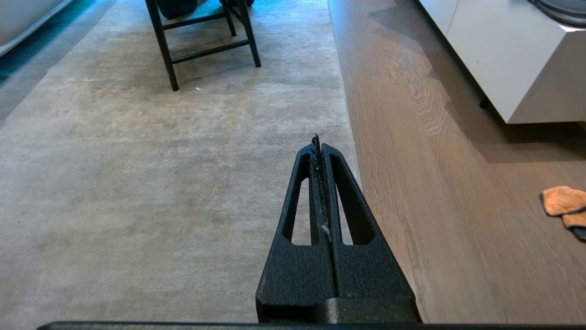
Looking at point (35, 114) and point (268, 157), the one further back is point (35, 114).
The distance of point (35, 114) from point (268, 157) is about 106.3cm.
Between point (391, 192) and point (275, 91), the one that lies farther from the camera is point (275, 91).
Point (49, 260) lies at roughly 82.7cm from the camera.
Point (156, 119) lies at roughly 119.2cm from the camera.
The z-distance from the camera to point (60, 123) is 120.7cm.
